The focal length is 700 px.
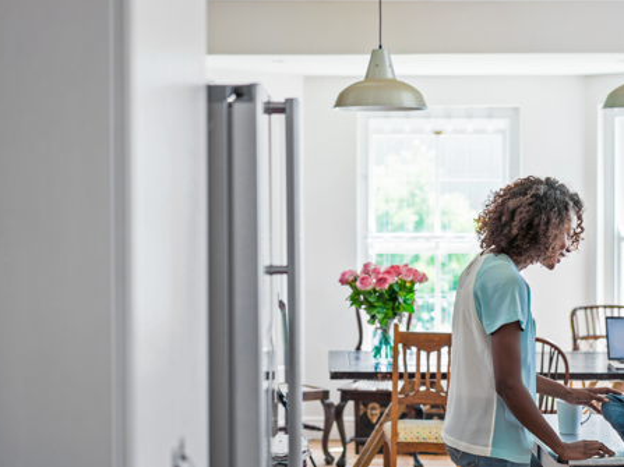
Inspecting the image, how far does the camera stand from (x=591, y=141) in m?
4.89

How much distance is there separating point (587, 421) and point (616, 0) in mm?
2765

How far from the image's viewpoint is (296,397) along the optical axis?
4.36ft

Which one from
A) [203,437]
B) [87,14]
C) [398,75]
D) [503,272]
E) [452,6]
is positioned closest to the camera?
[87,14]

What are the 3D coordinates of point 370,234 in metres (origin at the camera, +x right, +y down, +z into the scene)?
(0.43, 0.01, 5.07)

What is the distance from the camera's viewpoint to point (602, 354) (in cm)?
378

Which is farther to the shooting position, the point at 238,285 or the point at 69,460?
the point at 238,285

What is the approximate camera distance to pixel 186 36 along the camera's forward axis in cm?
115

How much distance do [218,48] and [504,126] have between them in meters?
2.24

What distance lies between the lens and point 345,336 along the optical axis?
4.97 meters

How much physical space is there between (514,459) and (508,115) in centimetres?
379

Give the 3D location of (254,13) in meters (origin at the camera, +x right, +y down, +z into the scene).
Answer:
(-0.32, -1.25, 3.93)

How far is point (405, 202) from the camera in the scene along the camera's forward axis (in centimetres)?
509

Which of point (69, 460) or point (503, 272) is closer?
point (69, 460)

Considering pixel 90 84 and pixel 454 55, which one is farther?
pixel 454 55

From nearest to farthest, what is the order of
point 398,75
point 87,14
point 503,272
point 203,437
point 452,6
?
point 87,14 < point 203,437 < point 503,272 < point 452,6 < point 398,75

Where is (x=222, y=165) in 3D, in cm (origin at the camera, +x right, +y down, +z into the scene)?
(-16, -13, 128)

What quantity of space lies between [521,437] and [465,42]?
2.77 metres

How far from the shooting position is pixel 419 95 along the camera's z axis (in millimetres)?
3036

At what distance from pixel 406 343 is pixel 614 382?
1133 mm

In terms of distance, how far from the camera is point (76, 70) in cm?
84

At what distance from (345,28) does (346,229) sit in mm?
1562

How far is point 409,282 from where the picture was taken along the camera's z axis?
3689 millimetres
